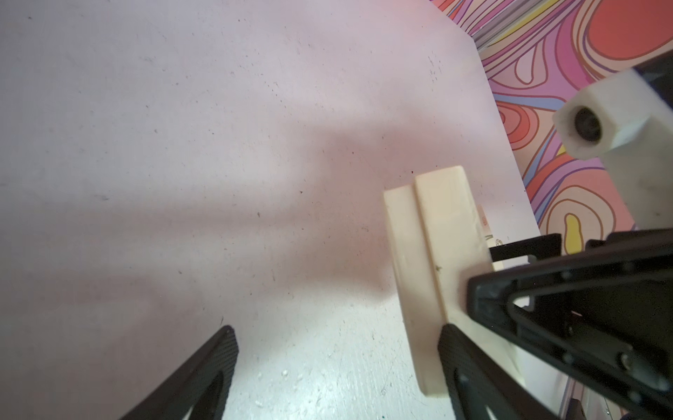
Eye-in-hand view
Q: What depth would a depth sensor at the camera report for pixel <238, 63>, in cm? Just the number.
A: 16.7
Q: which one is more distant pixel <398, 105> or pixel <409, 336>
A: pixel <398, 105>
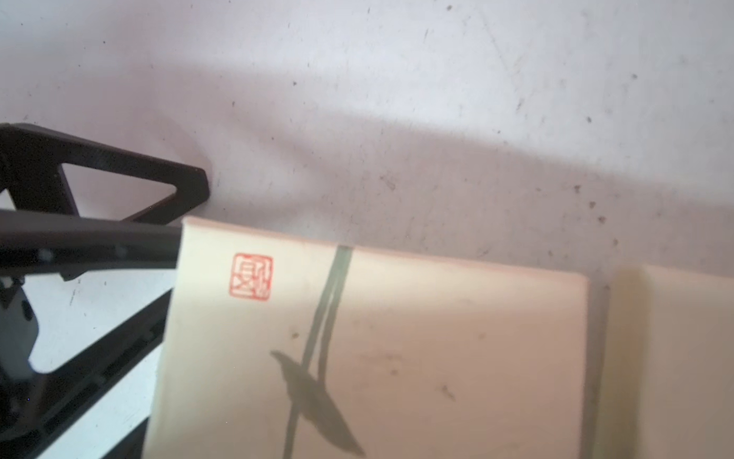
Q: What depth would a depth sensor at the camera report for pixel <716, 256>, in cm? Just the number.
A: 10.9
Q: which one is more distant pixel <624, 210> or pixel <21, 23>
A: pixel <21, 23>
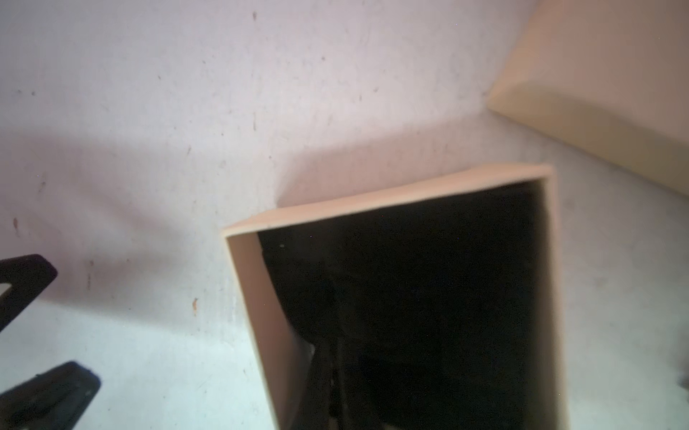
Q: What depth would a depth sensor at the camera report for pixel <229, 75>, in cm? Just the number.
A: 9.9
Q: which one is more distant pixel <130, 56> or pixel <53, 254>
A: pixel <53, 254>
